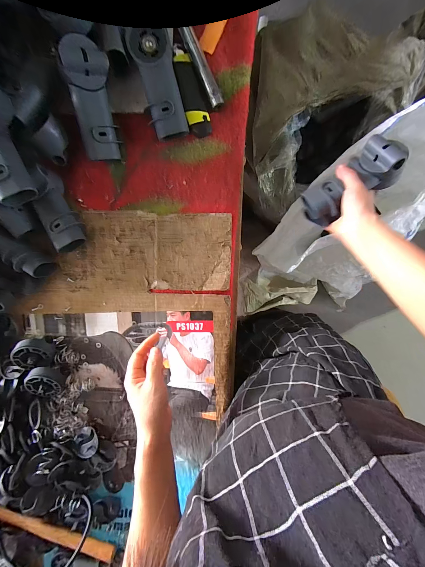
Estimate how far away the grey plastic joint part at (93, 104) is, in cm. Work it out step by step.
Edge pixels: (78, 33), (103, 161)
Physical size parallel to the image plane ≈ 21.3 cm
Apparent size = √((103 − 78)² + (161 − 33)²) = 130 px
Focal length ≈ 240 px
Depth = focal length × physical size ÷ apparent size = 240 × 21.3 ÷ 130 = 39.3 cm
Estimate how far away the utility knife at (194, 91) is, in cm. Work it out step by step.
Edge pixels: (179, 45), (202, 138)
Physical size parallel to the image plane ≈ 16.7 cm
Apparent size = √((202 − 179)² + (138 − 45)²) = 96 px
Depth = focal length × physical size ÷ apparent size = 240 × 16.7 ÷ 96 = 41.8 cm
